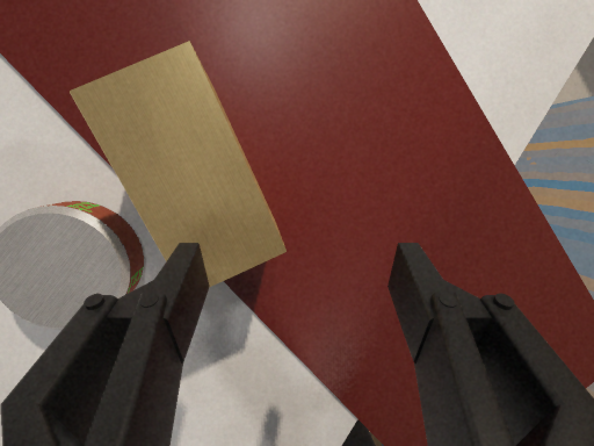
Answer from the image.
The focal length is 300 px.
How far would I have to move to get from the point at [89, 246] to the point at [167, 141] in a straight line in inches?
4

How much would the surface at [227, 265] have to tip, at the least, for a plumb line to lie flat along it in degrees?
90

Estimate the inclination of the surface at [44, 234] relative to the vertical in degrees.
90

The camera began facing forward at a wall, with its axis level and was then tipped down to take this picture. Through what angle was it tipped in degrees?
77

